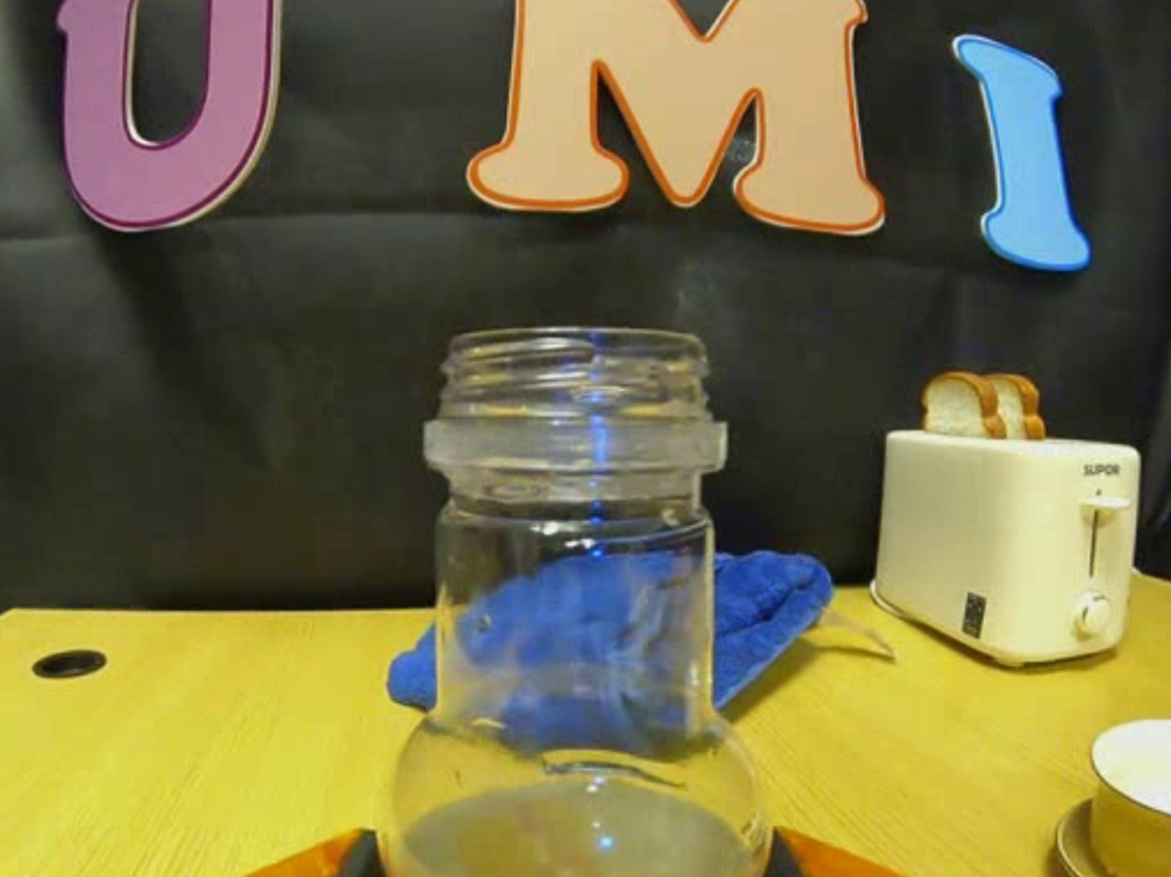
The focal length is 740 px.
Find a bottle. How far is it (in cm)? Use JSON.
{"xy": [579, 831], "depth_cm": 9.0}
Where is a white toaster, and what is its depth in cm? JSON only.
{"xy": [1010, 514], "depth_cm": 38.9}
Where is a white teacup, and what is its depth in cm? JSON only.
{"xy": [1144, 838], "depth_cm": 15.7}
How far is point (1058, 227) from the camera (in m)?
0.539
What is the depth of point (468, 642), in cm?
9.5
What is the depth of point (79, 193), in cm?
39.6
